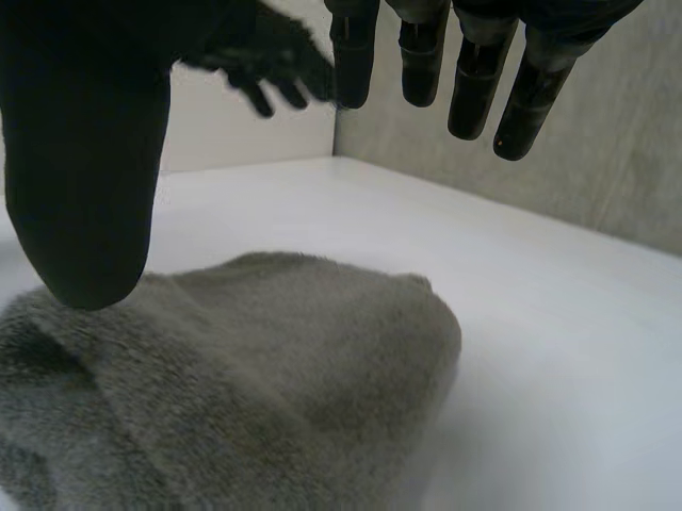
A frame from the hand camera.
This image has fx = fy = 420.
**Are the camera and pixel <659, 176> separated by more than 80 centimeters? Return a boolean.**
False

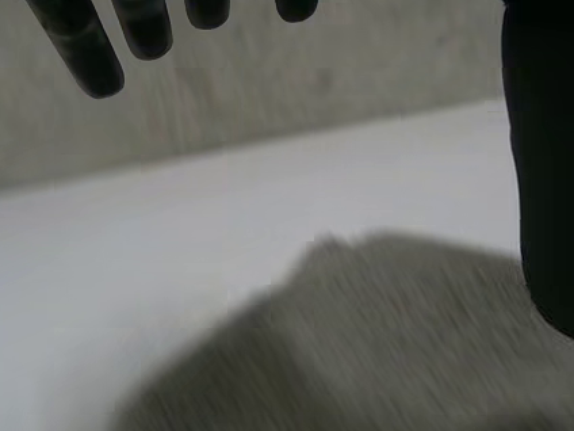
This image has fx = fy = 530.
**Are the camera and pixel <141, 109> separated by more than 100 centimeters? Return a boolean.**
False

